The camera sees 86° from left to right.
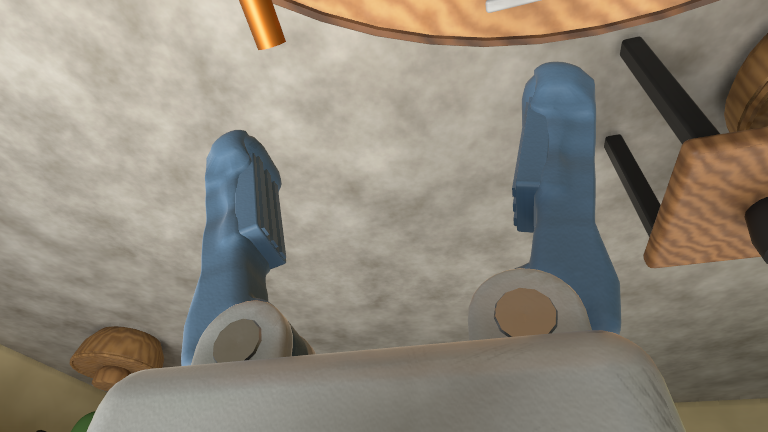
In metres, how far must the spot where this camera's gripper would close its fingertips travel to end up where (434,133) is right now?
1.568

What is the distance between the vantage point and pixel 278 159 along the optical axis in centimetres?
177.0

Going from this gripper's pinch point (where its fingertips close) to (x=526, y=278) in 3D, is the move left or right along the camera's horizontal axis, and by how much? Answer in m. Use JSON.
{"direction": "right", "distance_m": 0.022}

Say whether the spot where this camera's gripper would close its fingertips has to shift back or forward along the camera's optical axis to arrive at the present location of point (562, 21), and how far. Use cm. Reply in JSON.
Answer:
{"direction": "forward", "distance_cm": 40.3}

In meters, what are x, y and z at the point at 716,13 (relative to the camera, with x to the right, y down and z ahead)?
(1.023, -0.623, 1.275)

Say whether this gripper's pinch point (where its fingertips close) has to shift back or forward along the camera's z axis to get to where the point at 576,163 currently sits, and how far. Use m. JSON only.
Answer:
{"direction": "back", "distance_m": 0.035}

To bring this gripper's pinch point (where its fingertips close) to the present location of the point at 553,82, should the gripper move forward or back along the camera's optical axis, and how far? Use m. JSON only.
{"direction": "back", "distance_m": 0.025}

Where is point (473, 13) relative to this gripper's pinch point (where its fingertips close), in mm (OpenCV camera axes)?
(110, -228, 398)

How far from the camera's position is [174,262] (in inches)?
93.77

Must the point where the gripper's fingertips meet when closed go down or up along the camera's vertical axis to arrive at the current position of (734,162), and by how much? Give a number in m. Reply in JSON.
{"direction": "up", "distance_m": 0.100}

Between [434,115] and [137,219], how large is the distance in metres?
1.582

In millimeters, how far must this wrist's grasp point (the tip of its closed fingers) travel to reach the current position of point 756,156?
1203

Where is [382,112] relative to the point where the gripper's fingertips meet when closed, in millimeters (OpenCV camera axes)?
(-7, -369, 1458)

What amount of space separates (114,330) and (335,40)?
9.111 feet

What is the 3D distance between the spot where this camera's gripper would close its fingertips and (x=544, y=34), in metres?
0.511

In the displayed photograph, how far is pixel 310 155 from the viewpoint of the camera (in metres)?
1.749

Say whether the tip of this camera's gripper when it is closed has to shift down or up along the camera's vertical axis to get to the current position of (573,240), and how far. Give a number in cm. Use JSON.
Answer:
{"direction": "down", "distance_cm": 3.0}

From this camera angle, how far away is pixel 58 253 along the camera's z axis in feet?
7.690

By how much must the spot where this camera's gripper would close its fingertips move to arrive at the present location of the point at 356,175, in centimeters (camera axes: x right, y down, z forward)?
(-12.3, -15.3, 170.9)

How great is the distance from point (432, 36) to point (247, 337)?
0.541 meters
